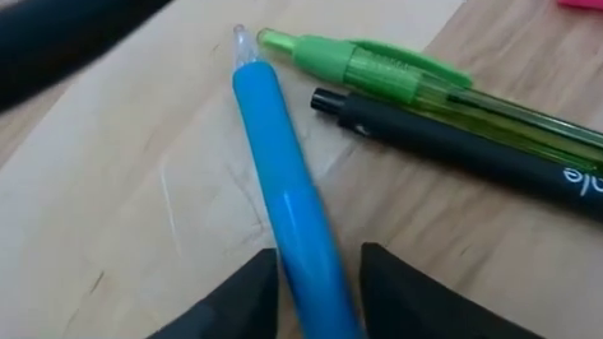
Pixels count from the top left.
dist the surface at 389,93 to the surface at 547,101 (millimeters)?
37 mm

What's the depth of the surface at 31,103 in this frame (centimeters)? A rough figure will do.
13 cm

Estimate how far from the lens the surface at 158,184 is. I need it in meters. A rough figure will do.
0.11 m

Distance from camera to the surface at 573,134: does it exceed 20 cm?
No

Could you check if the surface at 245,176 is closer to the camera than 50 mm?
No

